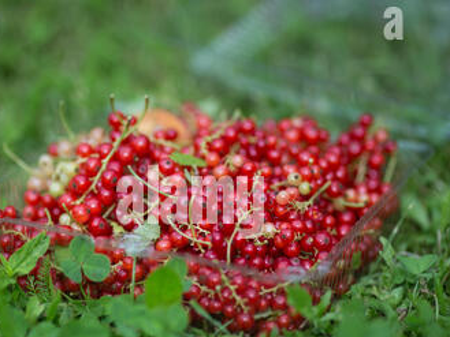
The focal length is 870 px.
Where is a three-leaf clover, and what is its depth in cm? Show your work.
Location: (82, 261)
Edges: (56, 250), (108, 272)
Span in the image = sqrt((108 - 56)^2 + (272 - 250)^2) = 56 px
Actual span: about 2.2 cm
Depth = focal length * actual span / span in the image = 870 * 2.2 / 56 = 34.2 cm
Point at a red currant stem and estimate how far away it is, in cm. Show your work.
Location: (119, 142)
Edges: (84, 194), (148, 97)
Span in the image = sqrt((148 - 84)^2 + (194 - 97)^2) = 116 px
Actual span: about 4.9 cm
Depth = focal length * actual span / span in the image = 870 * 4.9 / 116 = 36.8 cm
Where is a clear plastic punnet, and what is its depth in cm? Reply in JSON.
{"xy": [226, 257], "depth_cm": 34.6}
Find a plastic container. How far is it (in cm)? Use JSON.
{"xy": [148, 259], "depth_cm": 33.4}
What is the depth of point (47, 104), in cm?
49.9
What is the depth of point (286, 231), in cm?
34.2
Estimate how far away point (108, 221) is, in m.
0.356
